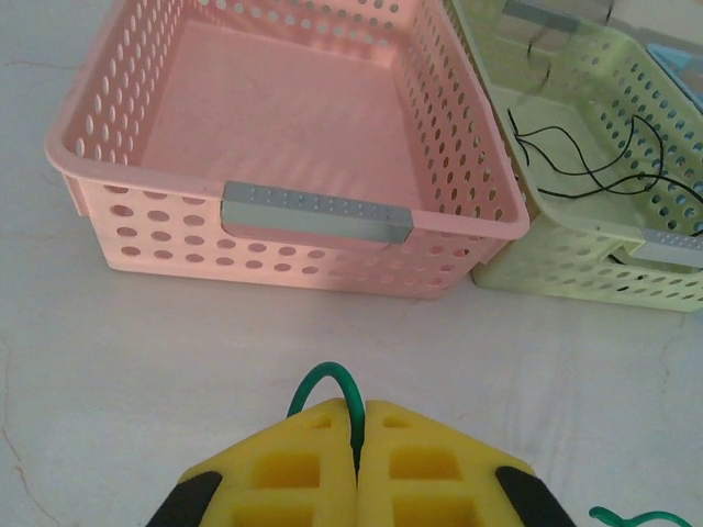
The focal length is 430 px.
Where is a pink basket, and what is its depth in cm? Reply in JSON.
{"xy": [286, 209], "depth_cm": 17.0}
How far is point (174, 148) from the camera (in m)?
0.280
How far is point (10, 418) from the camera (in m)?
0.175
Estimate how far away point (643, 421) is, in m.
0.260
